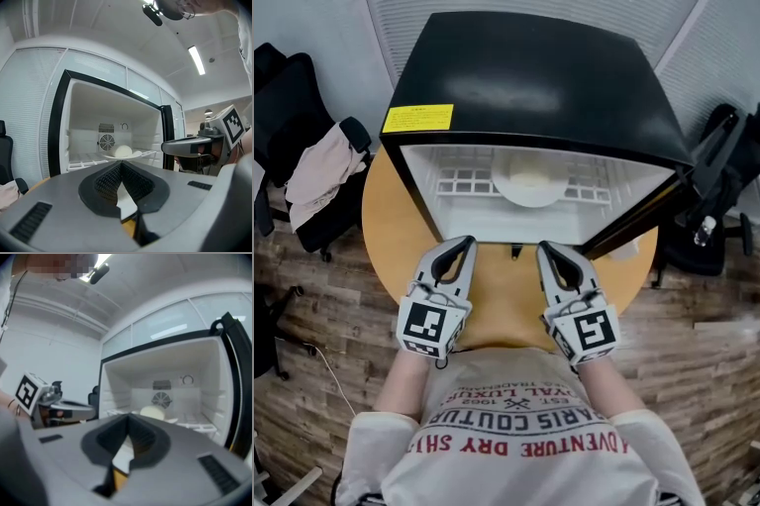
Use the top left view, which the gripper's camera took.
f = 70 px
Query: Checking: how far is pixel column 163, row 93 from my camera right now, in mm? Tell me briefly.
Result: Roughly 1874 mm from the viewpoint.
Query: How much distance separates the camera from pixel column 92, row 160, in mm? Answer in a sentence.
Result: Its depth is about 189 mm.
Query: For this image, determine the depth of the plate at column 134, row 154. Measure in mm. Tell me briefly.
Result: Depth: 254 mm.
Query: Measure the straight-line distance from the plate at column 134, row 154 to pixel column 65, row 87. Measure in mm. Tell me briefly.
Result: Estimated: 271 mm.
